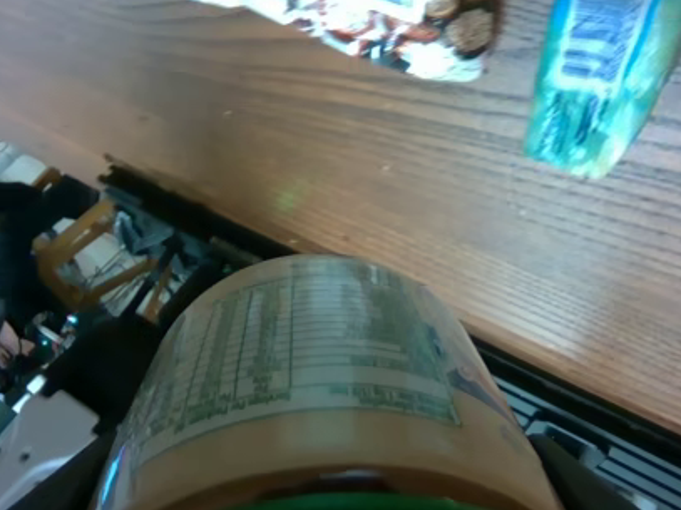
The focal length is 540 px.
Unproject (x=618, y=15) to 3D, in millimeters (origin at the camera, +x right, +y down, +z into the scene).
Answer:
(62, -54, 121)

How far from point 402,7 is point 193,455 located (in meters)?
0.159

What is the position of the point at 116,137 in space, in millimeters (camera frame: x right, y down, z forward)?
(-176, -92, 427)

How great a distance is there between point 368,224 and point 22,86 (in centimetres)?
33.6

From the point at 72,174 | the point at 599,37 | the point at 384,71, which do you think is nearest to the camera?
the point at 599,37

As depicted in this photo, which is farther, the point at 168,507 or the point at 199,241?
the point at 199,241

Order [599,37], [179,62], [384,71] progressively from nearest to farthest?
1. [599,37]
2. [384,71]
3. [179,62]

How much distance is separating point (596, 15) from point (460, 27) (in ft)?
0.207

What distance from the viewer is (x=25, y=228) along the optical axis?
1792 mm

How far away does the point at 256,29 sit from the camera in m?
0.261

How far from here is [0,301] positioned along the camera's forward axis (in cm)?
168.5

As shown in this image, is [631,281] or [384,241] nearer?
[631,281]

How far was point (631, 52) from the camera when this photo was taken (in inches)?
4.98

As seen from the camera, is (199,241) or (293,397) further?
(199,241)

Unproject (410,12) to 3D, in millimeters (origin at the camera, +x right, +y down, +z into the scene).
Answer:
(23, -80, 180)

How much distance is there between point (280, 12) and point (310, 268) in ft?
0.477

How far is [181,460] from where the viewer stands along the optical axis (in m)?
0.066

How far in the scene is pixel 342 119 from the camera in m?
0.273

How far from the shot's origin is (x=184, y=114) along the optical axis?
349 mm

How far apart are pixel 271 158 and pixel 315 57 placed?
0.293 ft

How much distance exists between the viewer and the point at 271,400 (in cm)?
7.1

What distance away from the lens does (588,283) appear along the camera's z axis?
0.261 m

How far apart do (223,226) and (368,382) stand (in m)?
0.357
